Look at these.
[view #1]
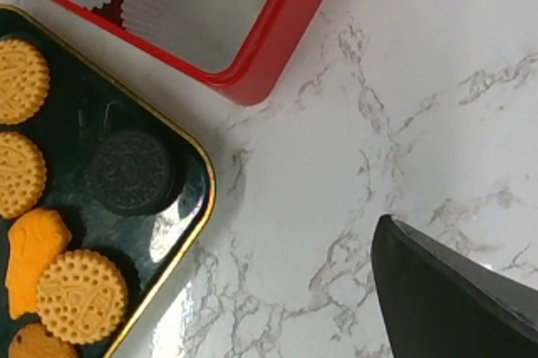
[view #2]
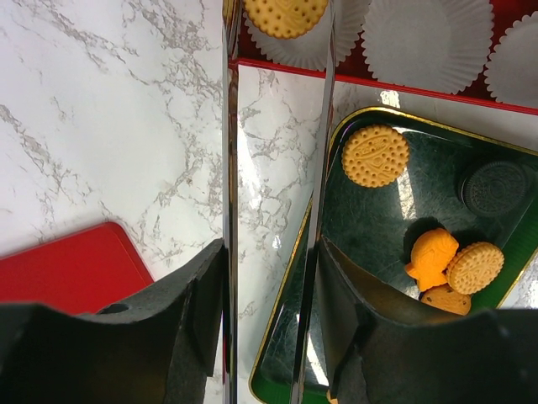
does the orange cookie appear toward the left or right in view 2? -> right
